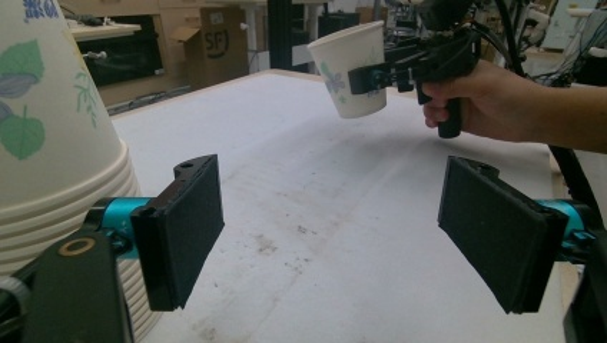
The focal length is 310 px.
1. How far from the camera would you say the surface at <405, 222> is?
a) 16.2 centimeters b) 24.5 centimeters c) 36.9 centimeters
b) 24.5 centimeters
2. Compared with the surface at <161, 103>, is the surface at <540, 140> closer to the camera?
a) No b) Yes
b) Yes
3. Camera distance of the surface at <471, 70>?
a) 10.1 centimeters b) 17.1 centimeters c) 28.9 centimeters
c) 28.9 centimeters
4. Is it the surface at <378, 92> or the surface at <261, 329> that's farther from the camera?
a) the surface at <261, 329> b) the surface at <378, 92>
b) the surface at <378, 92>
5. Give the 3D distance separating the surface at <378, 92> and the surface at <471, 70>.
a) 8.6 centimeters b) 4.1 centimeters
a) 8.6 centimeters
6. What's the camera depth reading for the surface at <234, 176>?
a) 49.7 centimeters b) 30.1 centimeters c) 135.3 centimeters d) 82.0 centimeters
b) 30.1 centimeters
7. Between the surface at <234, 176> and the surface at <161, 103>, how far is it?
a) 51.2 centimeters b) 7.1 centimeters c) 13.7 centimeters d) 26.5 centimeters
d) 26.5 centimeters
